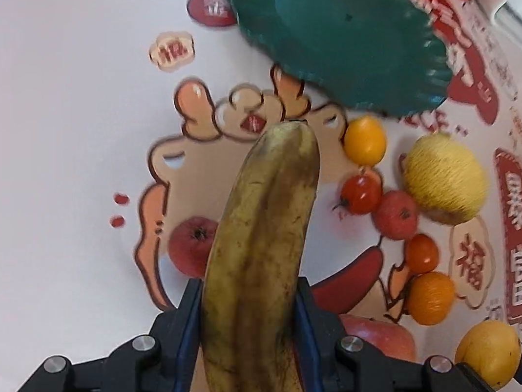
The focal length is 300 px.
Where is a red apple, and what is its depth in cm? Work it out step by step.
Location: (191, 238)
Endpoints: (182, 272), (197, 216)
Size in pixels = √((197 - 182)² + (272 - 216)²) = 58 px
Real size ≈ 3.2 cm
Depth = focal length · real size / size in pixels = 300 · 3.2 / 58 = 16.6 cm
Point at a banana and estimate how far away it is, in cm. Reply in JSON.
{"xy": [253, 380], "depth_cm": 9.2}
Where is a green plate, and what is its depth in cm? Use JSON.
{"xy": [343, 29], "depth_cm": 23.2}
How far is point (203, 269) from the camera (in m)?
0.16
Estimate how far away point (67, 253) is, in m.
0.17
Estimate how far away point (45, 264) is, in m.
0.16
